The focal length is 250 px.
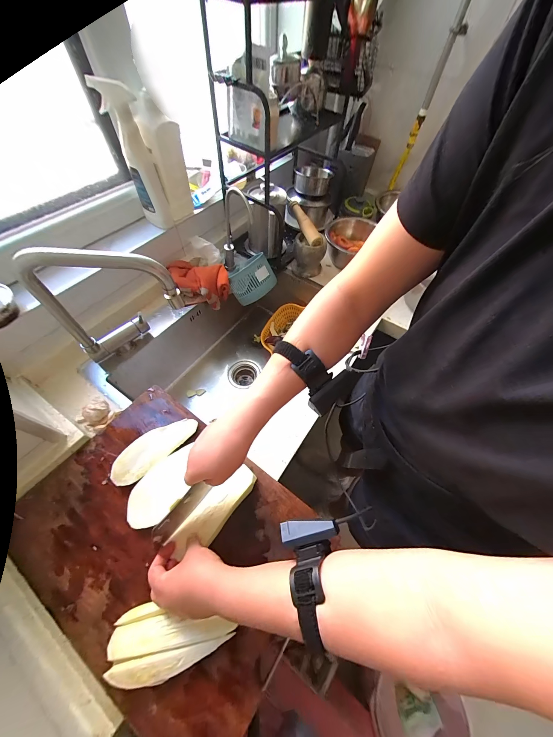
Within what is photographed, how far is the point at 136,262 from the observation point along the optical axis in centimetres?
38.2

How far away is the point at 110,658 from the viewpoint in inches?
13.72

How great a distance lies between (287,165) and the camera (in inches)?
36.71

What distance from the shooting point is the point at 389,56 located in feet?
2.408

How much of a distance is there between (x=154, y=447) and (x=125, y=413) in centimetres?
11.4

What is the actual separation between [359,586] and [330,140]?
3.988ft

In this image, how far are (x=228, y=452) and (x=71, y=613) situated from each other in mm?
351

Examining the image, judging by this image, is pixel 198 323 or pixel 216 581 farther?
pixel 198 323

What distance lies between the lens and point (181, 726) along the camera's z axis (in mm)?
335

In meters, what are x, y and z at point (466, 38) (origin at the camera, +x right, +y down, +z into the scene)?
(0.489, -0.850, 0.654)

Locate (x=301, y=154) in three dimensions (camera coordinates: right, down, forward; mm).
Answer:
(92, -779, 925)

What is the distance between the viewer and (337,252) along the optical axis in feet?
2.762

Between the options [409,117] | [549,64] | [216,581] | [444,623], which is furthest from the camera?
[409,117]

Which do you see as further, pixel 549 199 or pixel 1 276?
pixel 1 276

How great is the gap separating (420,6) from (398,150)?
0.347m

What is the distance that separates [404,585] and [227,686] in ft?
1.095

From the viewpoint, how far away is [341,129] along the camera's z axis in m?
0.840

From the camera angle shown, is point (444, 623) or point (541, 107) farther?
point (444, 623)

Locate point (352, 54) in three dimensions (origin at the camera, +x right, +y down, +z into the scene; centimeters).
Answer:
(21.2, -88.0, 71.2)

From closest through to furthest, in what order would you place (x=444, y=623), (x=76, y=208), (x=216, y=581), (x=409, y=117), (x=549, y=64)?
(x=549, y=64) → (x=444, y=623) → (x=216, y=581) → (x=76, y=208) → (x=409, y=117)

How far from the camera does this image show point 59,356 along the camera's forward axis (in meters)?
0.598

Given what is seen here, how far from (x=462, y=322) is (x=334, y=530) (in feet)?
0.851

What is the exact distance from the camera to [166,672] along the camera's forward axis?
34.0cm
